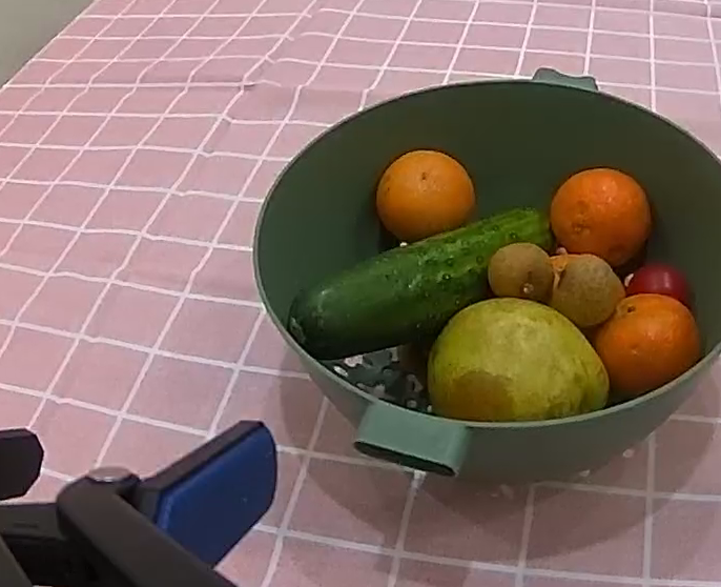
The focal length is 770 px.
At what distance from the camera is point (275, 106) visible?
513mm

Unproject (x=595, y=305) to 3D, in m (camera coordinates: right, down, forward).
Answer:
(0.089, 0.005, 0.291)

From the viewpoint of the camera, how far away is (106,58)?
60.5 centimetres

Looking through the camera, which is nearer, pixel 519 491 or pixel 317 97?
pixel 519 491

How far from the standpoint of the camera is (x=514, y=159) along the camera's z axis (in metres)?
0.370

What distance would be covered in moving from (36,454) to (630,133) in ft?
0.912

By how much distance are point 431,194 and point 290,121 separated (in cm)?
18.5

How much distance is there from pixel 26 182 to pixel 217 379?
238mm

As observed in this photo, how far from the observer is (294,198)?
0.330 meters

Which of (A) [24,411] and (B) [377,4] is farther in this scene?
(B) [377,4]

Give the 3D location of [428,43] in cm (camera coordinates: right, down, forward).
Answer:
(4.5, -18.0, 55.1)

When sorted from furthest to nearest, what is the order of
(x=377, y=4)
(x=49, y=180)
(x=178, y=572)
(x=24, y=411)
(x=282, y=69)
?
(x=377, y=4) > (x=282, y=69) > (x=49, y=180) > (x=24, y=411) > (x=178, y=572)

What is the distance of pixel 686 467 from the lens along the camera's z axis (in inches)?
11.49

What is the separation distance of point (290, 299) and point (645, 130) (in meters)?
0.173

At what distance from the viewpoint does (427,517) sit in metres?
0.297

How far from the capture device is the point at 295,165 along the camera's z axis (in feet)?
1.082

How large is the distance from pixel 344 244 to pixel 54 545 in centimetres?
28.0

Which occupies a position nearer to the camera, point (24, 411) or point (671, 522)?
point (671, 522)

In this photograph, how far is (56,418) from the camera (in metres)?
0.355

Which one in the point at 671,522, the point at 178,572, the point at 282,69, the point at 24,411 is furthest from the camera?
the point at 282,69

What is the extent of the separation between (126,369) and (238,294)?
6.9 cm

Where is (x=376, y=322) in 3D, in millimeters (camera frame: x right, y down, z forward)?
(6, 11, 290)

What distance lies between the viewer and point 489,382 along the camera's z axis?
27.1 centimetres
